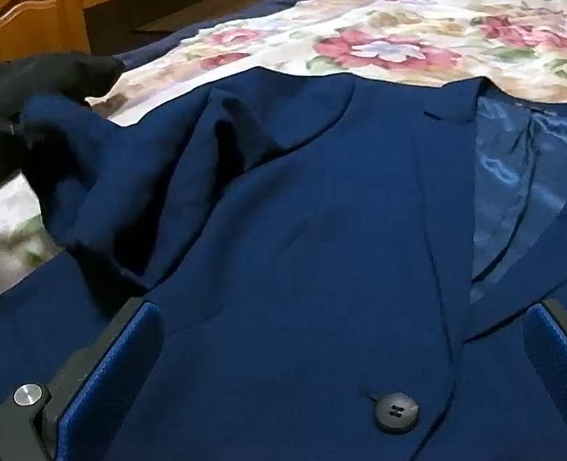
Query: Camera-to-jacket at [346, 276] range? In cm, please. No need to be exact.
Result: 23 centimetres
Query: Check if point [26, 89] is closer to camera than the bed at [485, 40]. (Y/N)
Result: Y
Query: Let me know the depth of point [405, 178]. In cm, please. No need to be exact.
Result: 30 centimetres
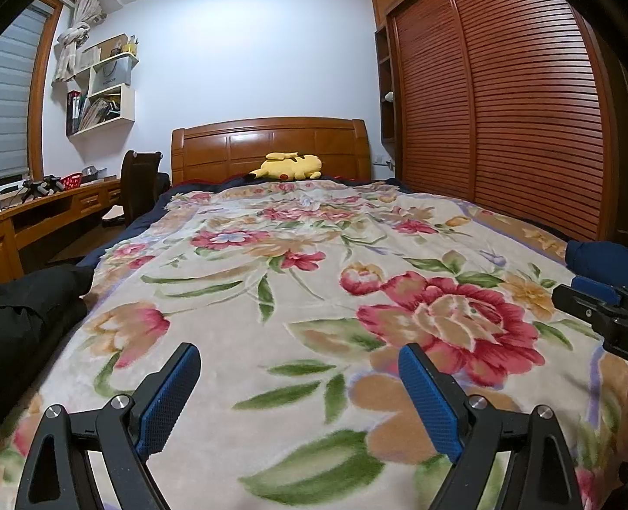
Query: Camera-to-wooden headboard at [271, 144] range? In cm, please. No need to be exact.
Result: 172 centimetres
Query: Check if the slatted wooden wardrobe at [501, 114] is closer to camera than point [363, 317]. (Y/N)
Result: N
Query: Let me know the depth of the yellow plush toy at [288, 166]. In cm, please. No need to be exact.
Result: 160 centimetres
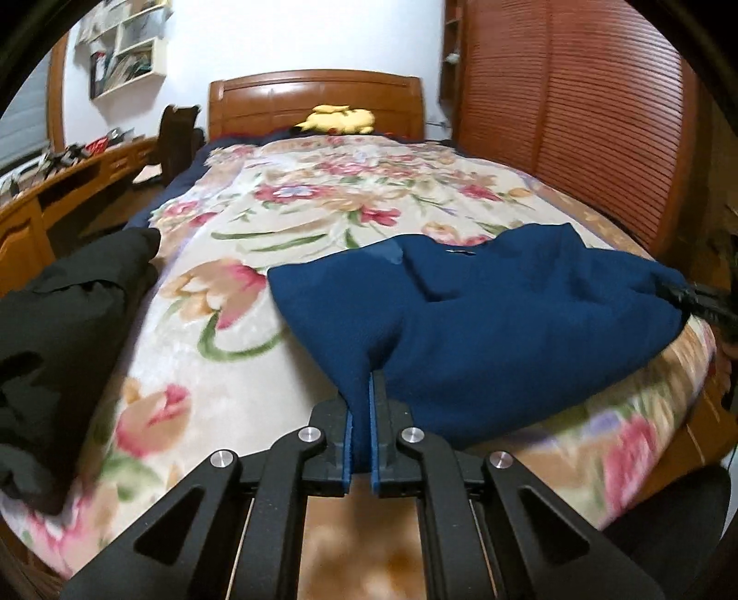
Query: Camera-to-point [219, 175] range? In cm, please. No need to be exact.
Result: 87 centimetres
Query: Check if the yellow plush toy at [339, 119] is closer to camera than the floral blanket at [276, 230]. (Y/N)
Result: N
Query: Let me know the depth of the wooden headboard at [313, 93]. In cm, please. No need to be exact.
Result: 137 centimetres
